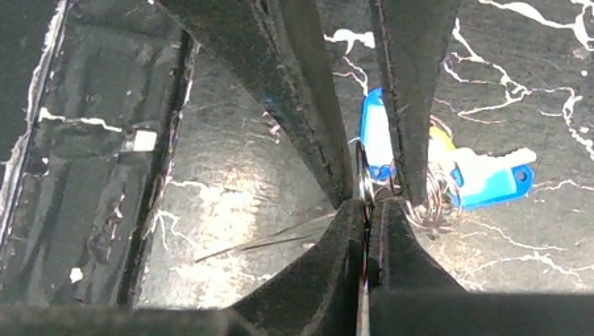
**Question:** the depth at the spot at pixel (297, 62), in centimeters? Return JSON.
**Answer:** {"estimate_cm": 11.4}

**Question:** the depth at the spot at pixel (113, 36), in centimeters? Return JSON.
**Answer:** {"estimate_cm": 32.0}

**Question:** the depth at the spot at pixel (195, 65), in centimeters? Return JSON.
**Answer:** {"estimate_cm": 31.3}

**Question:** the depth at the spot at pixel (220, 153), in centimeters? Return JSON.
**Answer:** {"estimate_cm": 30.7}

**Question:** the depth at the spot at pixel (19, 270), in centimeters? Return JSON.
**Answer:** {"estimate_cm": 31.5}

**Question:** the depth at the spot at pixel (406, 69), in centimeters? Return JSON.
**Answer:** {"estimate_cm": 11.1}

